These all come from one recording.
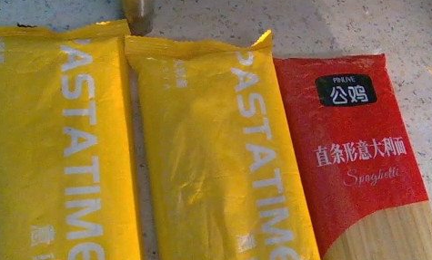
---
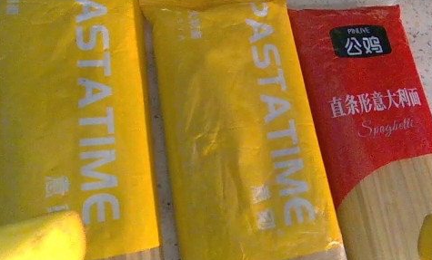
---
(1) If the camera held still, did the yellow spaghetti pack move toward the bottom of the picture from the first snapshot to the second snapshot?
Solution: No
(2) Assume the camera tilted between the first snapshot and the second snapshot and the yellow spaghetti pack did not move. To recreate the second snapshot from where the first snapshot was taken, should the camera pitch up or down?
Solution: Down
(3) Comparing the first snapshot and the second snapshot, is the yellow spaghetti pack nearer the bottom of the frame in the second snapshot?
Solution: No
